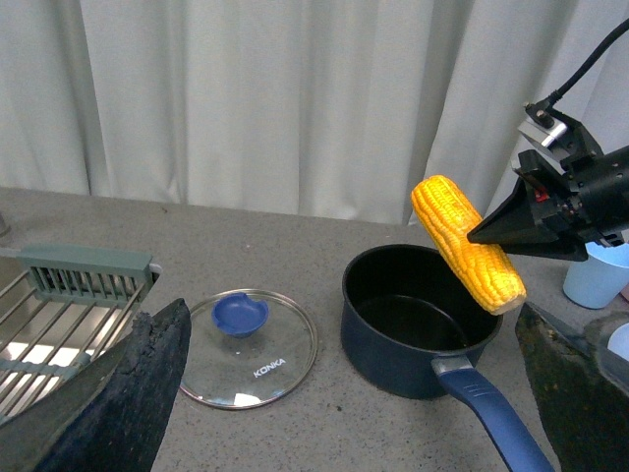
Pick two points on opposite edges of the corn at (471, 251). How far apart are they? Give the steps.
Physical span ~ 13.7 cm
Endpoints: (424, 181), (510, 309)
Span in the image = sqrt((510 - 424)**2 + (309 - 181)**2) = 154 px
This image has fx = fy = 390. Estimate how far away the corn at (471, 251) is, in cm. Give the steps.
Depth = focal length * physical span / span in the image = 390 * 13.7 / 154 = 34.7 cm
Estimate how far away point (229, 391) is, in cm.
40.4
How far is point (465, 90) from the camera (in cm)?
55.6
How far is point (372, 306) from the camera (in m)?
0.514
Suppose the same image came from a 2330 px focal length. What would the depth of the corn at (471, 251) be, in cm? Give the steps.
Depth = focal length * physical span / span in the image = 2330 * 13.7 / 154 = 207.3 cm
